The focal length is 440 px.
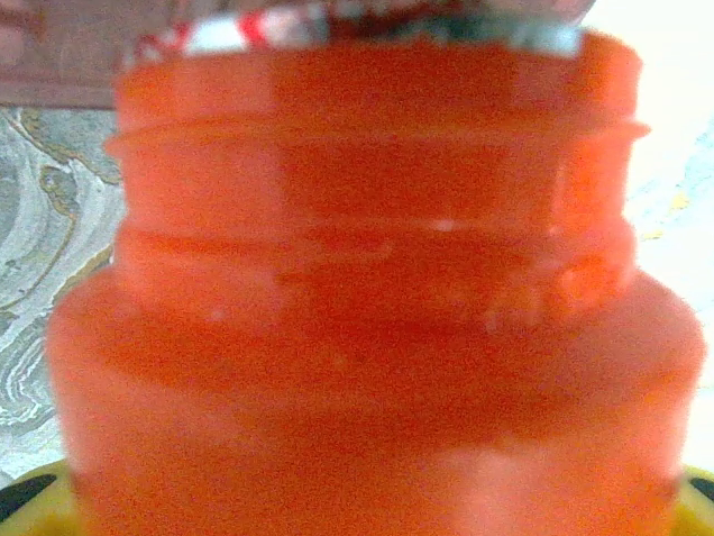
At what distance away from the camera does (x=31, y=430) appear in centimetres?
11.9

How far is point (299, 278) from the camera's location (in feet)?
0.217

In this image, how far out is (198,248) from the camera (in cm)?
6.9

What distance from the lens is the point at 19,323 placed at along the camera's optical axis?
10.0cm

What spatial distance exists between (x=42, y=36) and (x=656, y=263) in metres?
0.124

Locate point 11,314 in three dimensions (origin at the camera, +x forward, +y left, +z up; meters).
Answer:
(0.098, 0.077, -0.010)

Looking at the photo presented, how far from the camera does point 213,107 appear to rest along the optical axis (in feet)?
0.206

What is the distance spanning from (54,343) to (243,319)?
59 millimetres

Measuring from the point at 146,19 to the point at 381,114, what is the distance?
0.136 feet

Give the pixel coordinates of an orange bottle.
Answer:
(368, 312)

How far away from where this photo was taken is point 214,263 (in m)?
0.068

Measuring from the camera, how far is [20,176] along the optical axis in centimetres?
8.2

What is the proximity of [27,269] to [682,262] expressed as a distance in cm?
14.1

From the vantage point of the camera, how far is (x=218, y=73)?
0.062 m

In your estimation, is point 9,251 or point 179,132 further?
point 9,251

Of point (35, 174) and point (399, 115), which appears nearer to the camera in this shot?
point (399, 115)

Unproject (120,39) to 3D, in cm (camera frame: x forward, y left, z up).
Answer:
(7.0, 3.8, 3.7)
